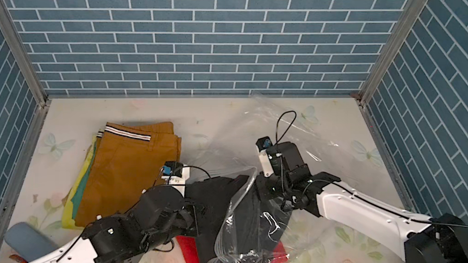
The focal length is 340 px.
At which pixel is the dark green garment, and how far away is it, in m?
(76, 203), 0.877 m
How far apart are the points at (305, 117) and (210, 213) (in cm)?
60.2
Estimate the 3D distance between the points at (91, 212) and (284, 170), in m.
0.475
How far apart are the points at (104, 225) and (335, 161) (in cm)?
78.9
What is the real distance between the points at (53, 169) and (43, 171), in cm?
3.0
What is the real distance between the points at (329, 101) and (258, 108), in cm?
30.1
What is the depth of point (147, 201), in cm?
54.3
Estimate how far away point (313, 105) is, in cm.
122.5
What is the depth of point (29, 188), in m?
0.996
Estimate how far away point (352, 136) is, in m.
1.122
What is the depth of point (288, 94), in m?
1.275
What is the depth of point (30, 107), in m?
1.204
